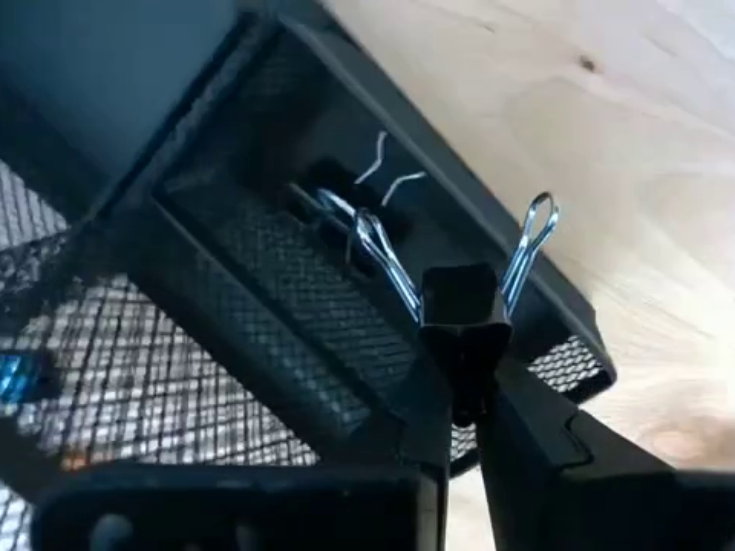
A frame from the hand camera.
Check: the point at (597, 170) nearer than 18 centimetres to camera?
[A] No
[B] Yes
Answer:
[B]
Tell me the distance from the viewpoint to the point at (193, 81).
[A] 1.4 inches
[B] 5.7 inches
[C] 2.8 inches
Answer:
[B]
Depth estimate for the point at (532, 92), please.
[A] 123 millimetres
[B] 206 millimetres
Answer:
[A]
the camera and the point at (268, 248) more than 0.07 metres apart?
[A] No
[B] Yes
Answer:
[B]
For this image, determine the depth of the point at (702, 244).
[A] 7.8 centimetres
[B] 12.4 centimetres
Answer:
[B]
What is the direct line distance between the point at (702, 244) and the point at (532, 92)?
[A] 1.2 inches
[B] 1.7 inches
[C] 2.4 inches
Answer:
[C]
